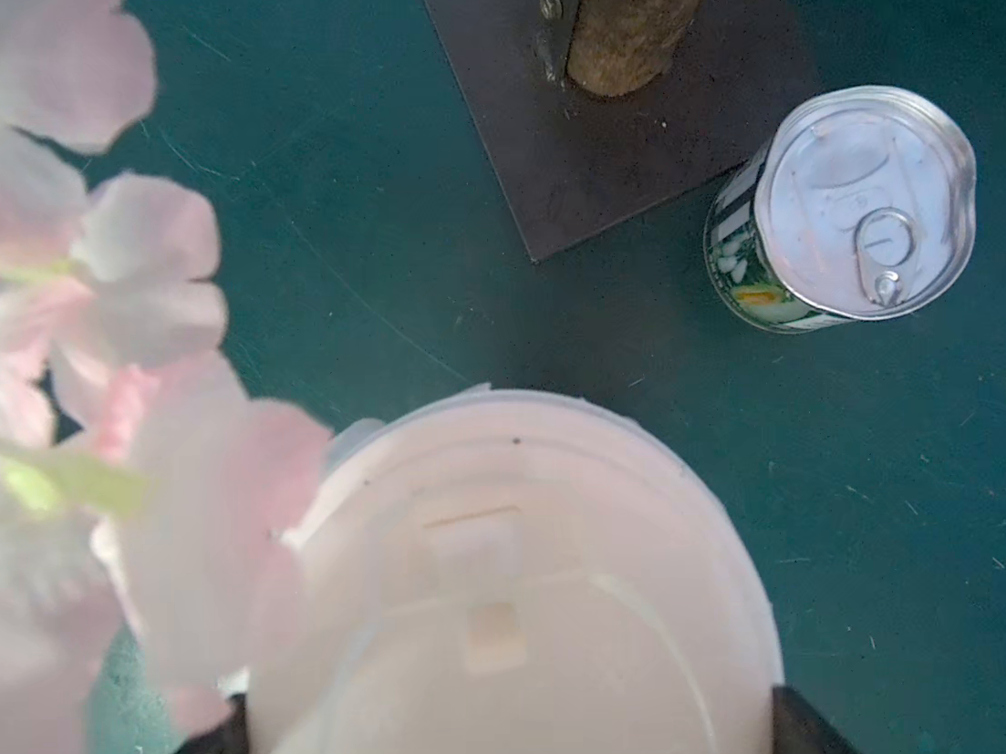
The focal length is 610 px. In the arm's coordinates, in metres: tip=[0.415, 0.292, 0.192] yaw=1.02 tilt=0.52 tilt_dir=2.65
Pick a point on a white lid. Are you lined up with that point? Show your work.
White lid: pixel (510, 722)
Where the gripper would land: (495, 751)
Offset right in the image ≈ 0.003 m
Offset up in the image ≈ 0.009 m
Image right, in the arm's axes = (cos(yaw), sin(yaw)) = (cos(1.02), sin(1.02)) = (0.523, 0.852)
Image up, in the arm's axes = (-sin(yaw), cos(yaw)) = (-0.852, 0.523)
Move = offset right · image right + offset up · image up = 0.003 · (0.523, 0.852) + 0.009 · (-0.852, 0.523) = (-0.006, 0.007) m
Target = tip + move = (0.415, 0.292) + (-0.006, 0.007) = (0.409, 0.299) m
Distance to move = √((-0.006)² + 0.007²) = 0.009 m
Lined up (within 0.02 m)? 0.009 < 0.02, so yes
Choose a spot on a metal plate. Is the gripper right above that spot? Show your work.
Metal plate: pixel (589, 160)
Where the gripper would land: (495, 751)
Offset right in the image ≈ 0.035 m
Offset up in the image ≈ 0.160 m
Image right, in the arm's axes = (cos(yaw), sin(yaw)) = (cos(1.02), sin(1.02)) = (0.523, 0.852)
Image up, in the arm's axes = (-sin(yaw), cos(yaw)) = (-0.852, 0.523)
Move = offset right · image right + offset up · image up = 0.035 · (0.523, 0.852) + 0.160 · (-0.852, 0.523) = (-0.118, 0.114) m
Target = tip + move = (0.415, 0.292) + (-0.118, 0.114) = (0.297, 0.406) m
Distance to move = √((-0.118)² + 0.114²) = 0.164 m
Lined up (within 0.02 m)? 0.164 ≥ 0.02, so no
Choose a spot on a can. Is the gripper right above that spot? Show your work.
Can: pixel (838, 235)
Where the gripper would land: (495, 751)
Offset right in the image ≈ 0.115 m
Offset up in the image ≈ 0.111 m
Image right, in the arm's axes = (cos(yaw), sin(yaw)) = (cos(1.02), sin(1.02)) = (0.523, 0.852)
Image up, in the arm's axes = (-sin(yaw), cos(yaw)) = (-0.852, 0.523)
Move = offset right · image right + offset up · image up = 0.115 · (0.523, 0.852) + 0.111 · (-0.852, 0.523) = (-0.034, 0.156) m
Target = tip + move = (0.415, 0.292) + (-0.034, 0.156) = (0.381, 0.448) m
Distance to move = √((-0.034)² + 0.156²) = 0.160 m
Lined up (within 0.02 m)? 0.160 ≥ 0.02, so no
